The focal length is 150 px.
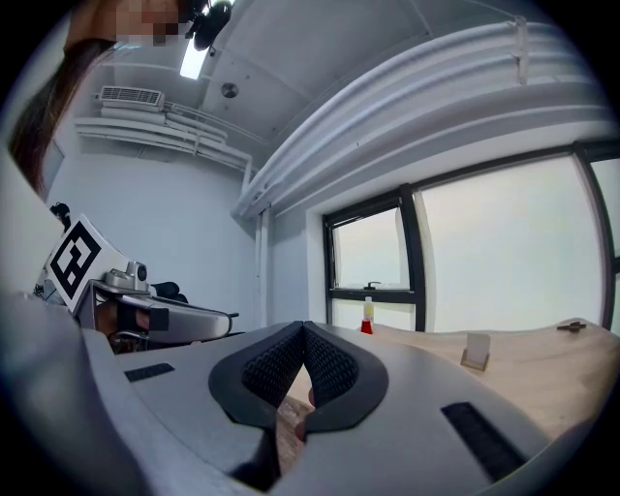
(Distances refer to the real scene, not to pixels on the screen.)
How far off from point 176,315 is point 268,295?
76.30 inches

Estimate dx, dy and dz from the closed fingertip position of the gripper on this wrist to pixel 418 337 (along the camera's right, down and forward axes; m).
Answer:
(0.586, 0.404, 0.483)

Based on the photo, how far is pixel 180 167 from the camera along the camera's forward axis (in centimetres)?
149.8

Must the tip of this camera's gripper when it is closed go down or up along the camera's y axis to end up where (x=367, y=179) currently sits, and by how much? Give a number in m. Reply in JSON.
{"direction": "up", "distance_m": 0.594}

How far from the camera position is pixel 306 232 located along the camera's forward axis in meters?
1.495

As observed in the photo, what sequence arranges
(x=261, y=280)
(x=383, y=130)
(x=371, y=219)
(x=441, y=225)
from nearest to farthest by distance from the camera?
(x=383, y=130) → (x=441, y=225) → (x=371, y=219) → (x=261, y=280)

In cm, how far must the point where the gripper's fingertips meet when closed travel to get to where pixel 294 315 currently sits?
156.4

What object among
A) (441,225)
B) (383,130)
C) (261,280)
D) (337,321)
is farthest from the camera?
(261,280)

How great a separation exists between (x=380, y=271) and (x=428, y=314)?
53.1 cm

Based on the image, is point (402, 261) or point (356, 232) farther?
point (356, 232)

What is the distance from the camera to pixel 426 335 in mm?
584

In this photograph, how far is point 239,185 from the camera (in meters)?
2.101

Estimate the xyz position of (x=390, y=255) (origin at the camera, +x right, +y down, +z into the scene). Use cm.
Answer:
(71.7, 4.5, 117.0)

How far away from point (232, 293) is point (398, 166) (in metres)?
2.235

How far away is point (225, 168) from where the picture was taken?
76.83 inches

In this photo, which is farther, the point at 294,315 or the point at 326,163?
the point at 294,315

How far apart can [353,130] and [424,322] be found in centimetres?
140.1

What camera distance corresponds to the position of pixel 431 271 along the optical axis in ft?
2.947

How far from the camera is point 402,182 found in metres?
1.000

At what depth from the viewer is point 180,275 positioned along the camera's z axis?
142.5 cm

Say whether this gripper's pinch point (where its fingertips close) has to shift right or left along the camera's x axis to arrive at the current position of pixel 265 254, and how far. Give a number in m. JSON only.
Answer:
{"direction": "left", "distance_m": 0.518}

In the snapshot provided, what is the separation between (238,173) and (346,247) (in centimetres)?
203.3

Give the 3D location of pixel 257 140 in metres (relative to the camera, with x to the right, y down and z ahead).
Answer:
(-0.770, -1.662, 1.867)

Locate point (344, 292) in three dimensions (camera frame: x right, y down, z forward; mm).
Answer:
(369, 425, 1430)

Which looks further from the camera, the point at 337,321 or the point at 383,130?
the point at 337,321

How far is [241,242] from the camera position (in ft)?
6.614

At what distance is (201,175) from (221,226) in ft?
2.687
